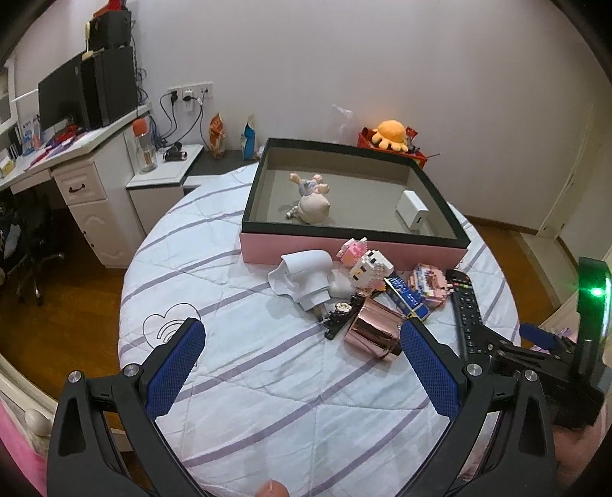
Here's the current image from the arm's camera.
Camera-wise, the rose-gold cylinder seen at (373, 327) or the white charger block seen at (412, 209), which is closer?
=> The rose-gold cylinder.
Report the point-to-point distance between the black remote seen at (465, 310) and the white charger block seen at (412, 209). A rough figure will do.
=> 0.16 metres.
Which is closer to the camera if you compare the white plug adapter seen at (306, 277) and the pig figurine seen at (314, 205)?
=> The white plug adapter.
Distance of the black remote seen at (465, 310) from camera < 0.5 metres? Write 1 for yes and 0 for no.
=> 1
In the actual world, the pig figurine seen at (314, 205) is how far from the white plug adapter seen at (306, 277)? A rough figure will do.
=> 0.10 metres.
Estimate how far from the lens the point at (333, 341) is. A rough figure will do.
=> 0.21 metres.
Depth of the point at (231, 306) from the viewer? A rough figure will do.
=> 0.22 metres.
Tell me: the point at (129, 115) or the point at (306, 131), which is nearer the camera?
=> The point at (129, 115).
